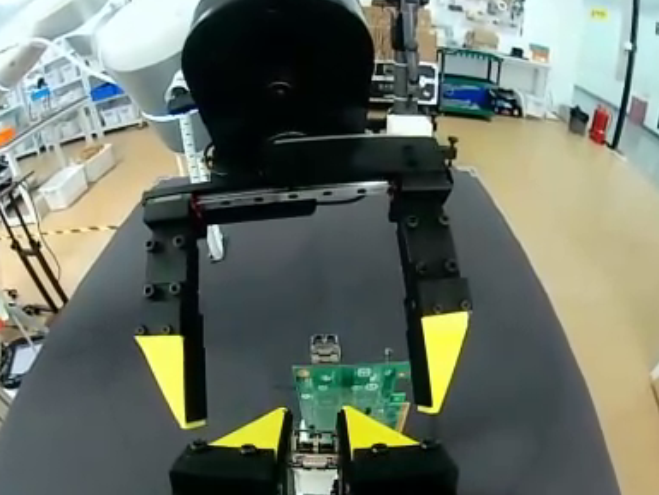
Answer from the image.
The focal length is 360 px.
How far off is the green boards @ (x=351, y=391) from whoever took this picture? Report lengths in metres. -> 0.197 m
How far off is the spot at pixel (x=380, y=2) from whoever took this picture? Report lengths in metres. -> 2.775 m
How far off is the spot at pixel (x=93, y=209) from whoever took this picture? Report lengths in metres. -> 2.327 m
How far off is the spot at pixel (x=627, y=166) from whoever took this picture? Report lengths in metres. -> 2.649 m
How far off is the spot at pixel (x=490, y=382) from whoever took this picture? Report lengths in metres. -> 0.322 m
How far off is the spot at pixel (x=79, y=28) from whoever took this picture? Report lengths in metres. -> 0.398 m
